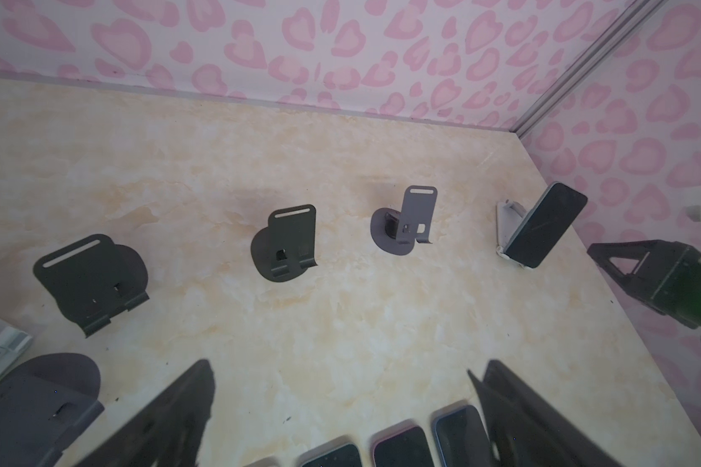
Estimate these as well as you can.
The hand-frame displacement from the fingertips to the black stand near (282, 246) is 7.1 centimeters to the left, 9.0 centimeters down and 22.0 centimeters forward.
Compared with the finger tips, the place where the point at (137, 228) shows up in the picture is higher.
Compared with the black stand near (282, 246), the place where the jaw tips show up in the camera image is lower.
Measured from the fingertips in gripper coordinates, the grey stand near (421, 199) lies 11.7 centimeters to the right, 7.7 centimeters down and 31.7 centimeters forward.
